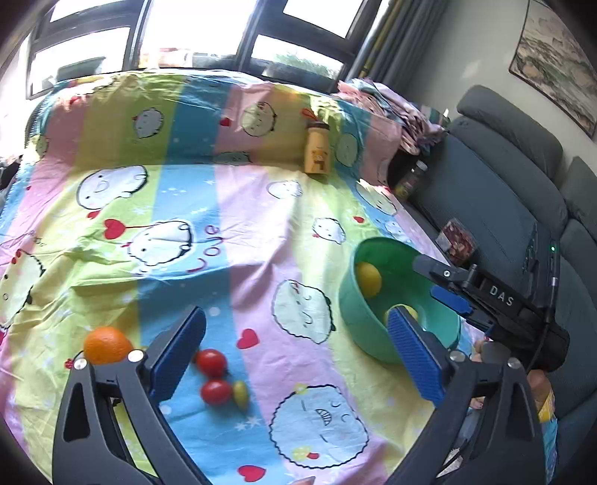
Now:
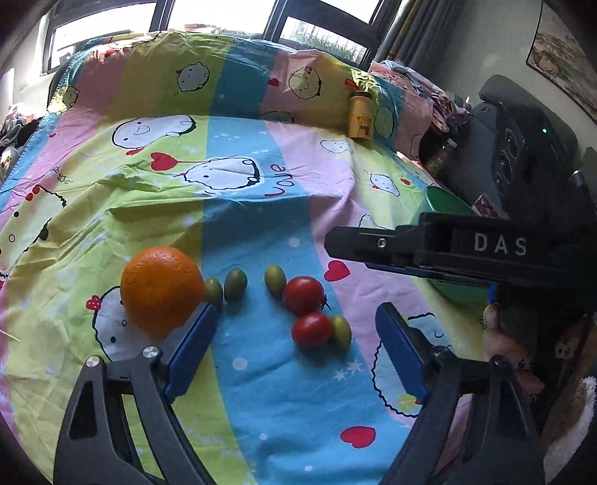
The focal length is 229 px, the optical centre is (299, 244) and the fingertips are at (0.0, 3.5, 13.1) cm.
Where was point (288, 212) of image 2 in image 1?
[208, 285]
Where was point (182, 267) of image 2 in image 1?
[117, 347]
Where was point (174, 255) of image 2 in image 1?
[113, 336]
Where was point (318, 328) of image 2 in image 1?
[219, 392]
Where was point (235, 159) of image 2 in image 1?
[173, 223]
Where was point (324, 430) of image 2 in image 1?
[225, 464]
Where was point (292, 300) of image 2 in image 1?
[202, 367]
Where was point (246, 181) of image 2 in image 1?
[178, 251]
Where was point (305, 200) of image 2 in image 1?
[224, 272]
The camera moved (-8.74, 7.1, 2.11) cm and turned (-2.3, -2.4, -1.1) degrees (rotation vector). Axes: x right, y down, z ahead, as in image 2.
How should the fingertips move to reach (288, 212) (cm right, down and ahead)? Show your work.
Same point in image 1: (208, 285)
Lens distortion: too large to triangulate
Depth by eye: about 24.3 cm
Right of the camera = (x - centre x) * depth / focal length = (288 - 299) * 24.3 / 229 = -1.2 cm
Down from the camera = (y - centre y) * depth / focal length = (212 - 244) * 24.3 / 229 = -3.4 cm
Offset = (right, down, depth) - fingertips = (-1.2, -3.4, 24.3) - (0.0, 3.5, 13.1) = (-1.2, -6.9, 11.2) cm
Between the fingers? no
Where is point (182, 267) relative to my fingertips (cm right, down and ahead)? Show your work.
Same point in image 1: (117, 347)
Lens distortion: too large to triangulate
Depth by eye: about 13.3 cm
Right of the camera: about -7.5 cm
Down from the camera: about 1.5 cm
Offset = (right, down, depth) - fingertips = (-7.5, 1.5, 13.3) - (0.0, 3.5, 13.1) = (-7.5, -2.0, 0.2) cm
Between the fingers? no
